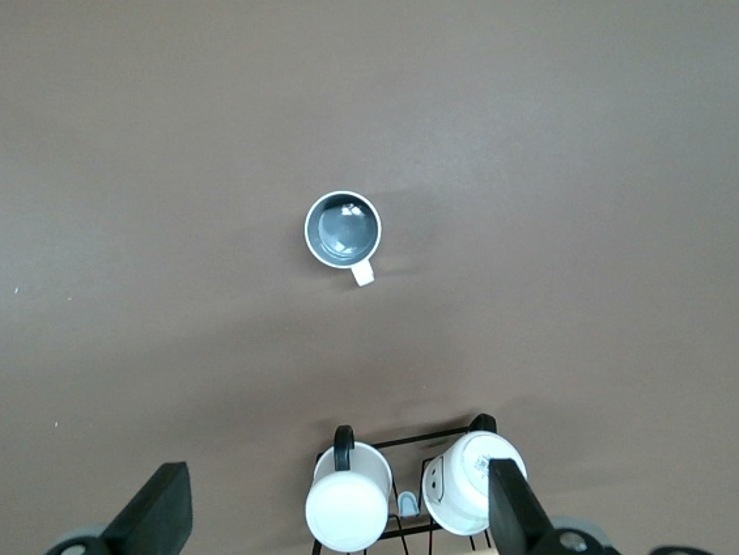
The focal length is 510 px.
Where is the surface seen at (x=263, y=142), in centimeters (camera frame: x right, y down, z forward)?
(-13.0, -16.6, 62.2)

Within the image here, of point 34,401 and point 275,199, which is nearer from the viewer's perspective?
point 275,199

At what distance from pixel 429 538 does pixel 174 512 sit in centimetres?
62.1

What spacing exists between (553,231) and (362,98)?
28.5cm

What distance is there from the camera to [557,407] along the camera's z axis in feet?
2.149

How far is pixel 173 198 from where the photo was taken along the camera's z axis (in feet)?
2.080

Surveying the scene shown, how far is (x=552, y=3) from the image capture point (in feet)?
1.943

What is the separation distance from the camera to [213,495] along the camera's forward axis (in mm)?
684

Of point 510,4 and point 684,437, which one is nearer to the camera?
point 510,4

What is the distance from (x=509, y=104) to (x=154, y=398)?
0.587 metres

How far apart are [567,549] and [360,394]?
0.571 metres

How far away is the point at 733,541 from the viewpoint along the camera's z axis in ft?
2.205

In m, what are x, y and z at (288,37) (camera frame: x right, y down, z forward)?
(-0.097, -0.286, 0.605)

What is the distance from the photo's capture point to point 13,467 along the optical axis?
686 millimetres

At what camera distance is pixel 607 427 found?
2.154 feet

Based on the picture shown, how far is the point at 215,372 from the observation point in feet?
2.171

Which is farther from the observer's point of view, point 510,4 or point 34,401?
point 34,401

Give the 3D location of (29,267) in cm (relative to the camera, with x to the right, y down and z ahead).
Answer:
(-43.8, -1.3, 64.9)

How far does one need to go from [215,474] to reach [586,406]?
0.503 metres

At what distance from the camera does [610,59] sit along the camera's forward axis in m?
0.598

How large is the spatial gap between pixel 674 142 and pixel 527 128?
0.179 m
